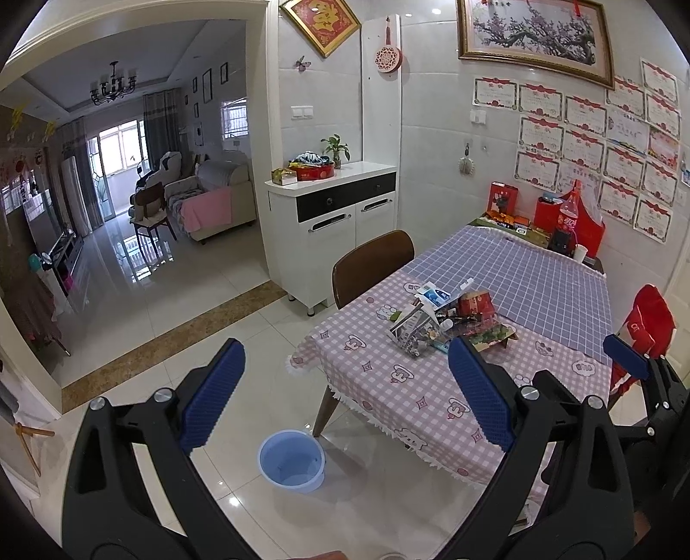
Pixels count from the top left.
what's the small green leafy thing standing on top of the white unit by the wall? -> It's a small green plant.
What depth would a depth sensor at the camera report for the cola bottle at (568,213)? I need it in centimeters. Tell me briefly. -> Maybe 89.7 cm.
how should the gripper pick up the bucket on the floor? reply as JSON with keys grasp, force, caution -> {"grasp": "pinch the rim from above, one finger inside and one outside", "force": "light to moderate", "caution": "check for liquid inside and keep it upright while lifting"}
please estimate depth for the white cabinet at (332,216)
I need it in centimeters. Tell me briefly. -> Depth: 158.5 cm.
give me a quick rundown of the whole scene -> A dining area with a cloth-covered table that has a pile of packets on it, next to a white cabinet and a wall covered in certificates. A wide opening on the left leads to a living room with a sofa, a chandelier and a bright glass door. Two dark gripper fingers with blue pads are in the foreground, and a blue bucket sits on the tiled floor.
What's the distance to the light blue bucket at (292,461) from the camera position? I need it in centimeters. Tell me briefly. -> I'd say 90.9 cm.
